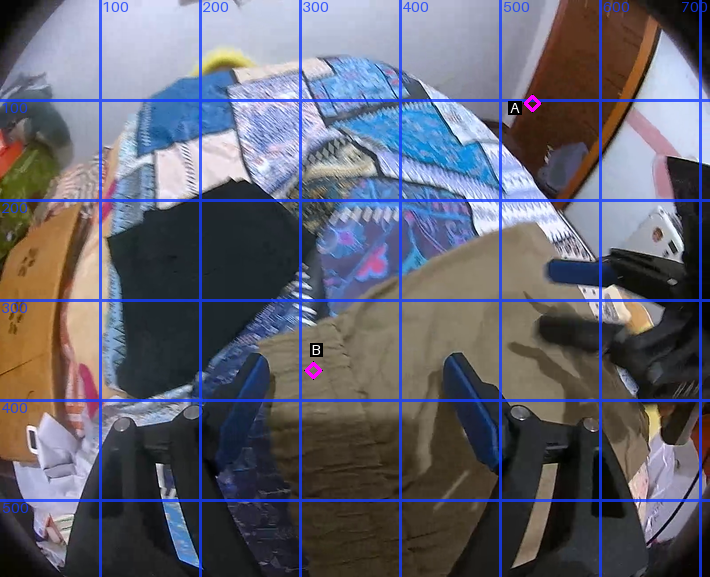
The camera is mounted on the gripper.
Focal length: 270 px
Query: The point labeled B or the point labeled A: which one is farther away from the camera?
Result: The point labeled A.
